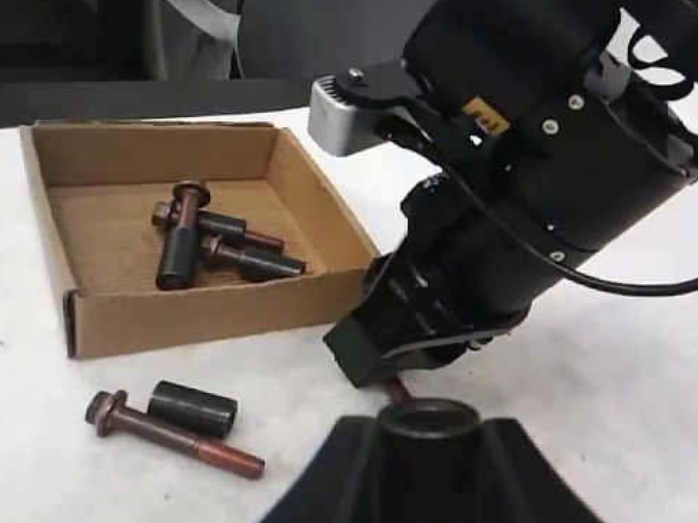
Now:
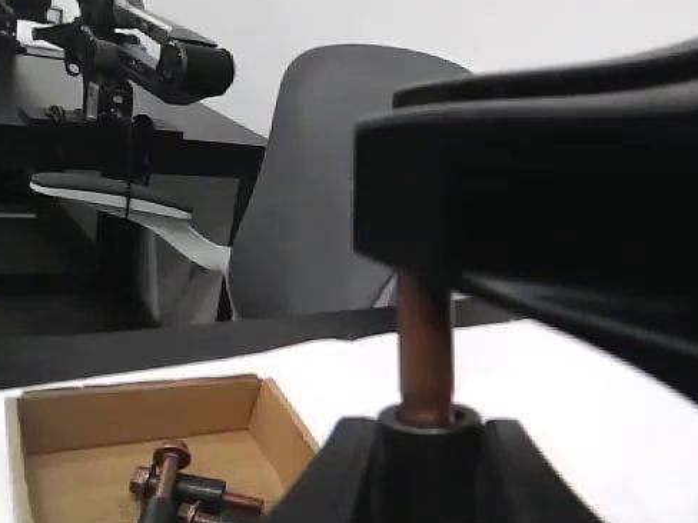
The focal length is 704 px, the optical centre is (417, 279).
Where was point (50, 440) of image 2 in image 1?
[70, 174]
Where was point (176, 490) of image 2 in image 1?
[198, 224]
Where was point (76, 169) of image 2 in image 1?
out of view
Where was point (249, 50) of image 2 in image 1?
out of view
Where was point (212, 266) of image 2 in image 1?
[221, 36]
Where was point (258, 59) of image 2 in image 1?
out of view
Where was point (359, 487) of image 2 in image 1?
on the gripper
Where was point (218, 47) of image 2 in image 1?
out of view
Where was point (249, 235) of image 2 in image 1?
out of view
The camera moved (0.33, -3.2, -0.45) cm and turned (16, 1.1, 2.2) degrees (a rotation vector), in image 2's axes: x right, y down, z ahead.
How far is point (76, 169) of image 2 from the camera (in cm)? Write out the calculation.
In image 1: out of view, so can't triangulate
Depth: about 124.0 cm
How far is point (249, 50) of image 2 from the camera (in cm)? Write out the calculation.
In image 1: out of view, so can't triangulate
Depth: about 152.3 cm
